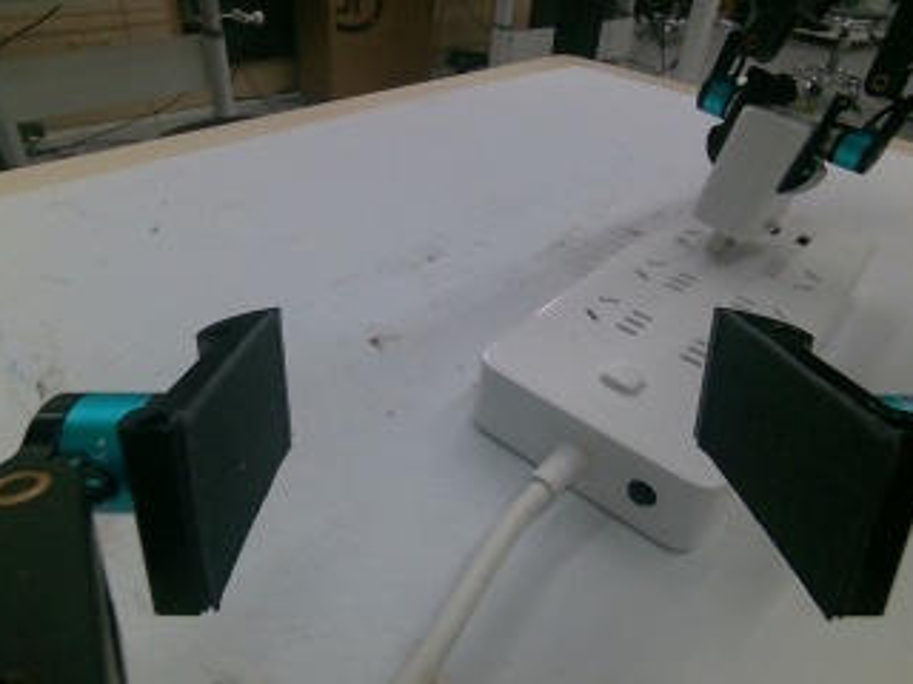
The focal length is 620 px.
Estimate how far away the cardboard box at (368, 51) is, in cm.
268.8
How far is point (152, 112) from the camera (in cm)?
214.7
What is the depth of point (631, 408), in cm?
19.7
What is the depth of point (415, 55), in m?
2.69
